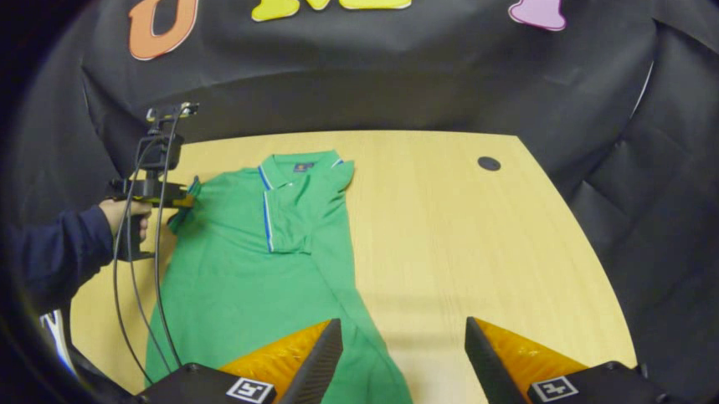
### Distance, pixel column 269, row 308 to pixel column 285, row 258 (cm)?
Best guess: 8.9 cm.

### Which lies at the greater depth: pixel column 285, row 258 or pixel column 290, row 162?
Pixel column 290, row 162 is more distant.

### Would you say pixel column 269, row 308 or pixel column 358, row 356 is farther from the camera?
Pixel column 269, row 308 lies farther out.

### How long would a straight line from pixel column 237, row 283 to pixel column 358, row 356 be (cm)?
That's roughly 20.2 cm.

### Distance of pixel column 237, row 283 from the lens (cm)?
Estimated at 34.3 cm.

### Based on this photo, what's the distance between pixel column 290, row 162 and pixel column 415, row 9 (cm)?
About 46.5 cm apart.

